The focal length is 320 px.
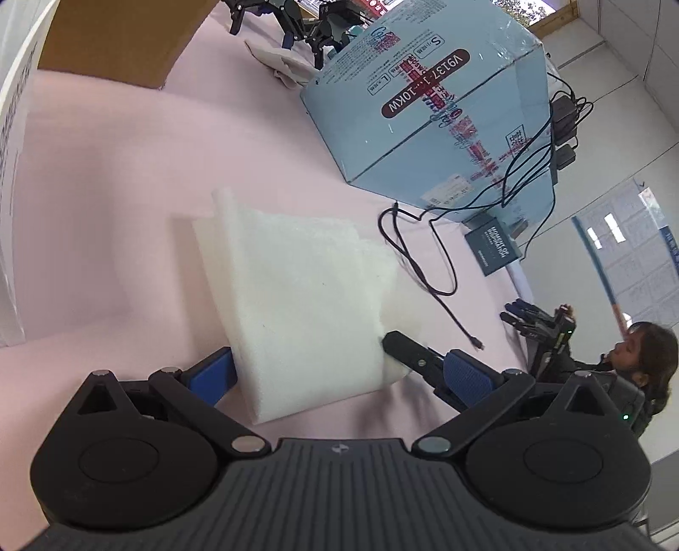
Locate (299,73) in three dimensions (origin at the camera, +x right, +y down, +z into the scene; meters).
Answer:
(-0.063, -0.309, 0.410)

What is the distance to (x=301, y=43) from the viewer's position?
533mm

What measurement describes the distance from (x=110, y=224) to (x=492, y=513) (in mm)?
186

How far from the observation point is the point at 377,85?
31.7 cm

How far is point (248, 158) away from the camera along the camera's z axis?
24.5 centimetres

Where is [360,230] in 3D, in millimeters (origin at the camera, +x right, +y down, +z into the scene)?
(20, -48, 327)

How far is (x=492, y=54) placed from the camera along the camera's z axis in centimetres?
23.7

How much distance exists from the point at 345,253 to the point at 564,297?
2.477 metres

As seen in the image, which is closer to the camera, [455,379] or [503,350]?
[455,379]

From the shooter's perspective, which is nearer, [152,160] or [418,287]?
[152,160]

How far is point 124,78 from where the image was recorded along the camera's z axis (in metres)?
0.168

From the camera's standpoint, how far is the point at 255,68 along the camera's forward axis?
0.343 m

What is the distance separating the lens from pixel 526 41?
0.212 m

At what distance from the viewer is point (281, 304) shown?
17.9 cm

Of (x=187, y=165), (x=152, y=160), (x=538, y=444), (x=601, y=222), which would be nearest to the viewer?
(x=538, y=444)

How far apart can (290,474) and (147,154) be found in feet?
0.658

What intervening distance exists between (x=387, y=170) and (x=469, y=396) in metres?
0.305

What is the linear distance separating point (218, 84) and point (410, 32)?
22.4 centimetres

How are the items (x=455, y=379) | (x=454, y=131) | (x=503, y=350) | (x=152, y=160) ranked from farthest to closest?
(x=503, y=350)
(x=454, y=131)
(x=152, y=160)
(x=455, y=379)

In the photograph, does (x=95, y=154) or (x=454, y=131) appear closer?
(x=95, y=154)

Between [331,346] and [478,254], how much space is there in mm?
608

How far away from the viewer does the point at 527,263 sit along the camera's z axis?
2.211 meters

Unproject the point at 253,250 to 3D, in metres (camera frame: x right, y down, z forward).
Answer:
(-0.050, -0.015, 0.178)
